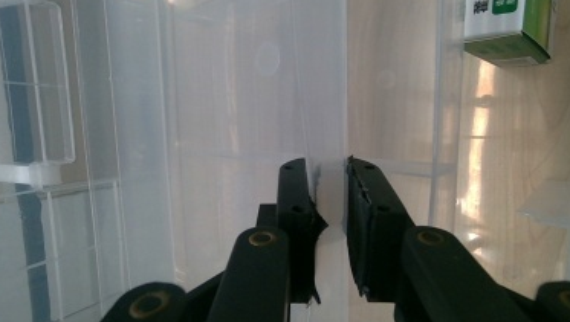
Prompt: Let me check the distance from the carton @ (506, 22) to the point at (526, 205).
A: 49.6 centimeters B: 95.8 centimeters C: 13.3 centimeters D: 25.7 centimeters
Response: C: 13.3 centimeters

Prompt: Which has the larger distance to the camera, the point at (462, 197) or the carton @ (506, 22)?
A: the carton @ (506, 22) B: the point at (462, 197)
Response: B: the point at (462, 197)

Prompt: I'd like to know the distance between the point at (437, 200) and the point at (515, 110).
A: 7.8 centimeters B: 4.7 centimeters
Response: A: 7.8 centimeters

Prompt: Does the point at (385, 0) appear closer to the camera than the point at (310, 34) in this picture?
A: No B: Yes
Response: A: No

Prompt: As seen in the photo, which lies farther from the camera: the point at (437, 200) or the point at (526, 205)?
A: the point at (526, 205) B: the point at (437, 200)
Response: B: the point at (437, 200)

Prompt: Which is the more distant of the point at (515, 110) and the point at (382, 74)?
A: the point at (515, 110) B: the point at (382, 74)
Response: B: the point at (382, 74)

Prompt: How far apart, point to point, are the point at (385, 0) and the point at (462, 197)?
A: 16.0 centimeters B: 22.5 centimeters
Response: A: 16.0 centimeters

